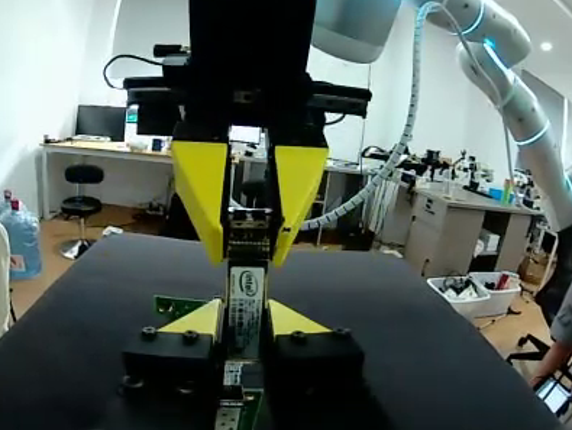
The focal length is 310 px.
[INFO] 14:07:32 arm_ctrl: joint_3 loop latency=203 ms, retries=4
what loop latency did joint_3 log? The logged loop latency for joint_3 was 203 ms.
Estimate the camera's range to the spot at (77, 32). around 2.09 m
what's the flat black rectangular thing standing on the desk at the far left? A computer monitor
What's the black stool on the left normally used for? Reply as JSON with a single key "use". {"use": "sitting on"}
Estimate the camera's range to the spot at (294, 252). around 0.67 m
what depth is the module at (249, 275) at around 0.10 m
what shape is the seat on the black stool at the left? Round
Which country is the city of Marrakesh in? Morocco
